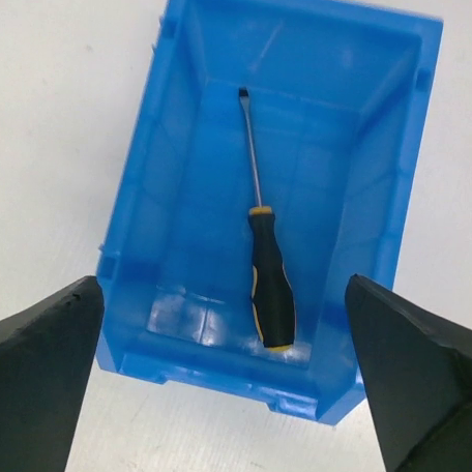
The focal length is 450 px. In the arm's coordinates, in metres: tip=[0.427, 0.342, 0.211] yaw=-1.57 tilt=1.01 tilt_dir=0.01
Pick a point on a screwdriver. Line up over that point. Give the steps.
Screwdriver: at (272, 293)
Where the gripper would land: (233, 287)
Offset right in the image ≈ 0.028 m
Offset up in the image ≈ -0.004 m
Image right, in the arm's axes = (cos(yaw), sin(yaw)) = (cos(-1.57), sin(-1.57)) = (0.001, -1.000)
Image up, in the arm's axes = (-sin(yaw), cos(yaw)) = (1.000, 0.001)
Move = offset right * image right + offset up * image up = 0.028 * (0.001, -1.000) + (-0.004) * (1.000, 0.001) = (-0.004, -0.028) m
Goal = tip + move = (0.427, 0.342) + (-0.004, -0.028) = (0.423, 0.314) m
Distance to move = sqrt((-0.004)^2 + (-0.028)^2) = 0.028 m
Already lined up (within 0.02 m)? 0.028 >= 0.02, so no
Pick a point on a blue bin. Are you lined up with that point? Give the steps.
Blue bin: at (330, 60)
Where the gripper would land: (233, 287)
Offset right in the image ≈ 0.064 m
Offset up in the image ≈ 0.144 m
Image right, in the arm's axes = (cos(yaw), sin(yaw)) = (cos(-1.57), sin(-1.57)) = (0.001, -1.000)
Image up, in the arm's axes = (-sin(yaw), cos(yaw)) = (1.000, 0.001)
Move = offset right * image right + offset up * image up = 0.064 * (0.001, -1.000) + 0.144 * (1.000, 0.001) = (0.144, -0.064) m
Goal = tip + move = (0.427, 0.342) + (0.144, -0.064) = (0.571, 0.278) m
Distance to move = sqrt(0.144^2 + (-0.064)^2) = 0.158 m
Lined up (within 0.02 m)? 0.158 >= 0.02, so no
